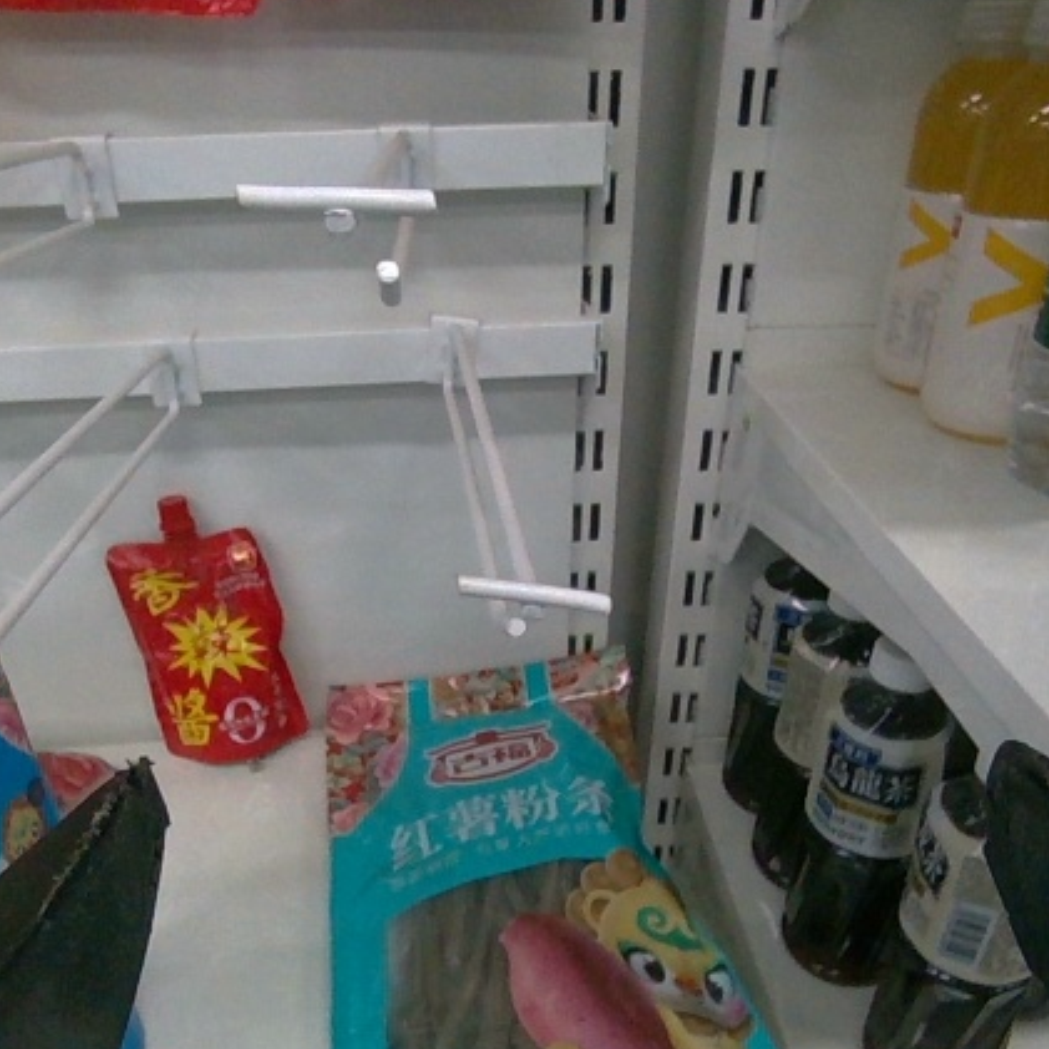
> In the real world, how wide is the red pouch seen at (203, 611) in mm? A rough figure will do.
Something like 88 mm.
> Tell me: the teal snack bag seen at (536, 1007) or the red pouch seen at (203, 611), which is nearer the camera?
It's the teal snack bag.
